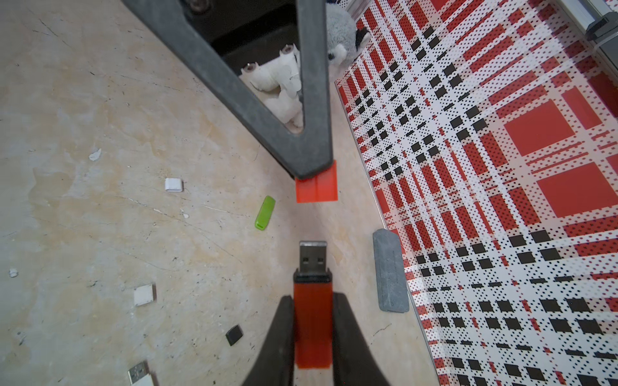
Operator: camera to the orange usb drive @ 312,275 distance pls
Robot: 0.09 m
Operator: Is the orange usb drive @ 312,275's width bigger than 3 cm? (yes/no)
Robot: No
